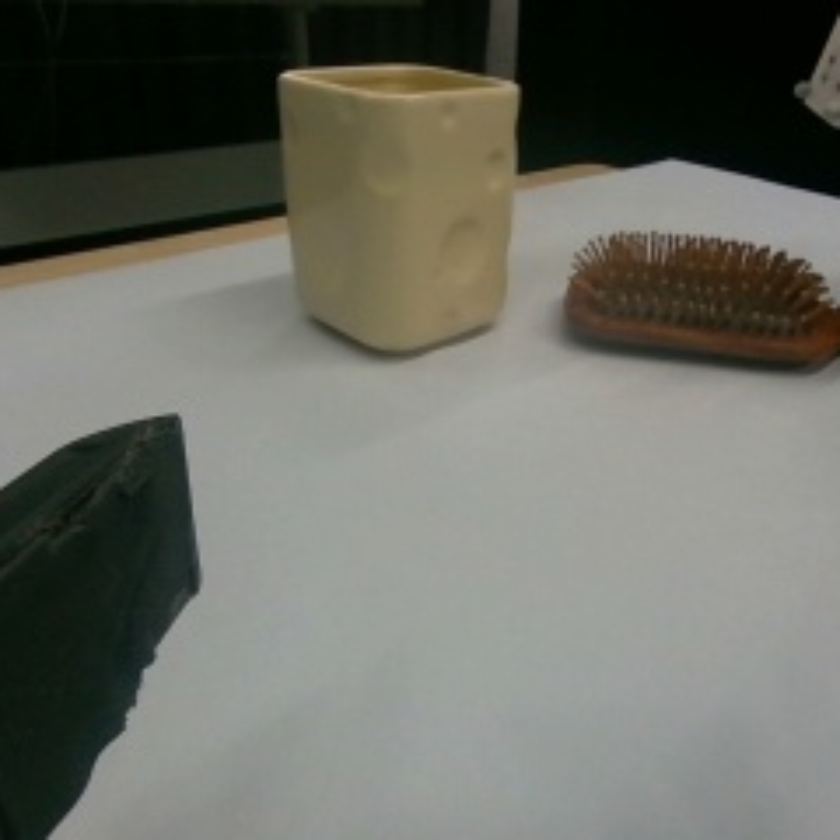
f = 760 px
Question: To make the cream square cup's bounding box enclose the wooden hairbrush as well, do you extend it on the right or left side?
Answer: Right.

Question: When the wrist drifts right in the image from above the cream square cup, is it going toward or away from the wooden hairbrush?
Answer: Toward.

